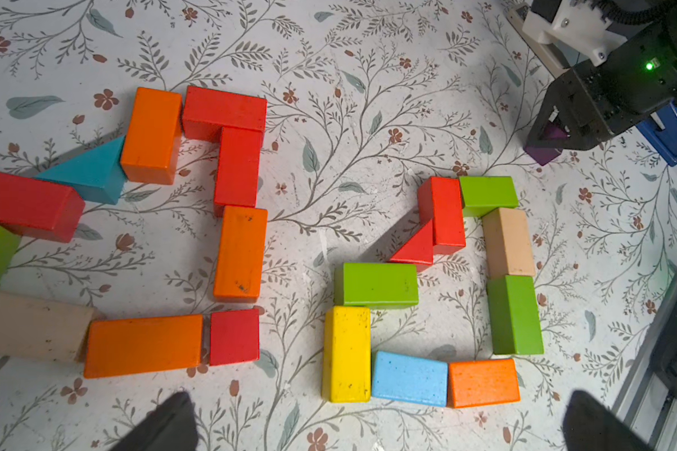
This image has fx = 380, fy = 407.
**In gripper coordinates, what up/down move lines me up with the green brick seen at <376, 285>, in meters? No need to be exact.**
down: 0.10 m

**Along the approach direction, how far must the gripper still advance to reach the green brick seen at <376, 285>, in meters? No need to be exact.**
0.16 m

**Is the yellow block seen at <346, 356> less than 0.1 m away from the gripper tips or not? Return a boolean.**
false

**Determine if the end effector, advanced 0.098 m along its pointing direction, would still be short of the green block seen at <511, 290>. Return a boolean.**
true

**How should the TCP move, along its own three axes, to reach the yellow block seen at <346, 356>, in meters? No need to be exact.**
left: 0.02 m, down: 0.12 m and forward: 0.12 m

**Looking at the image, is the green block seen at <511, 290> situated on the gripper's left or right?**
right

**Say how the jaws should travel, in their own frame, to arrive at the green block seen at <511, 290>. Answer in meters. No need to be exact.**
right: 0.11 m, down: 0.13 m and forward: 0.19 m

